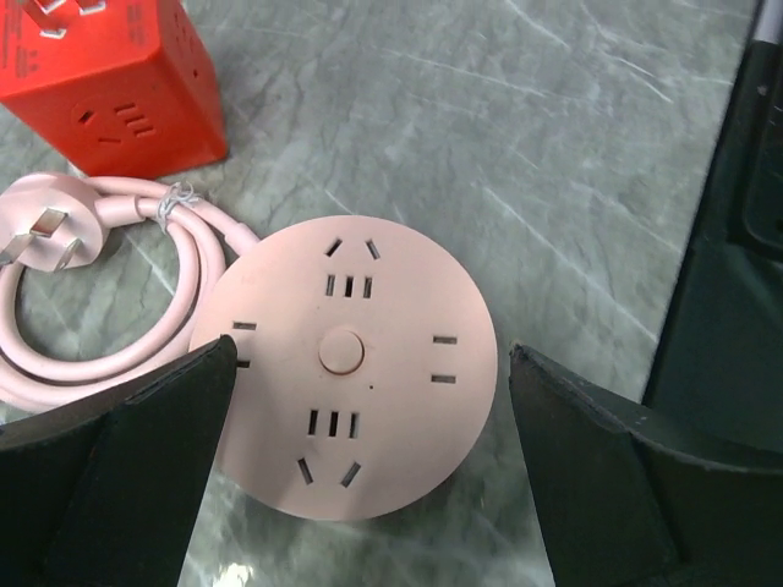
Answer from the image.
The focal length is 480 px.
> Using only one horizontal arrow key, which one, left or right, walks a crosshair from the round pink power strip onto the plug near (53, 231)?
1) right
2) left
2
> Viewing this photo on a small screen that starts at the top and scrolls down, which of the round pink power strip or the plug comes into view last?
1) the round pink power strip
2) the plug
1
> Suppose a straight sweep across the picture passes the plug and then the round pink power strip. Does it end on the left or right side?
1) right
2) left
1
